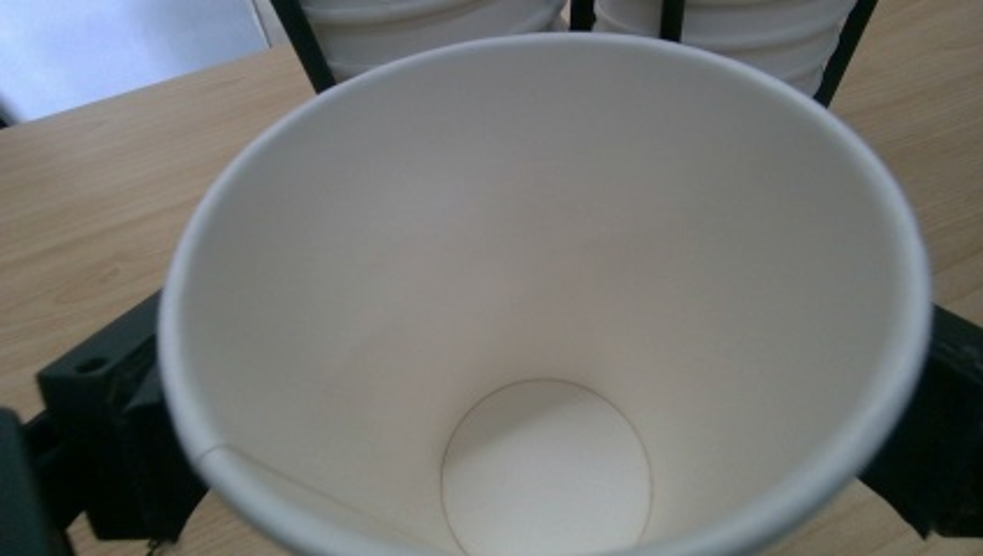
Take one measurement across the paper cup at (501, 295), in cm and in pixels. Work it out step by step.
Actual size ≈ 8.4 cm
Edge pixels: (165, 295), (928, 295)
Apparent size = 928 − 165 = 763 px
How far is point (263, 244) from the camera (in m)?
0.073
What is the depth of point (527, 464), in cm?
11.6
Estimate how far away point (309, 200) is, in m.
0.079
